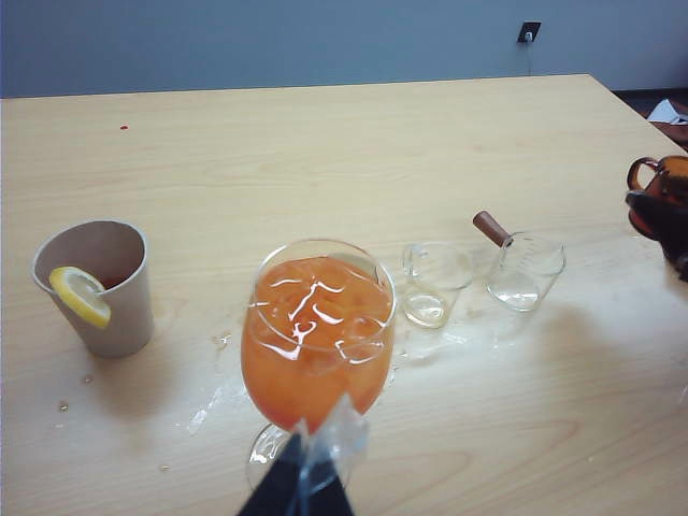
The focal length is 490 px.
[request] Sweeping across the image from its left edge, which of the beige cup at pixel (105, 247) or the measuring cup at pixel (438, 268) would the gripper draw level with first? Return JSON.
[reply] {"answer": "the beige cup"}
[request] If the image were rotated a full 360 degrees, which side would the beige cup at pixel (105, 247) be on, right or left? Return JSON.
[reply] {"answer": "left"}
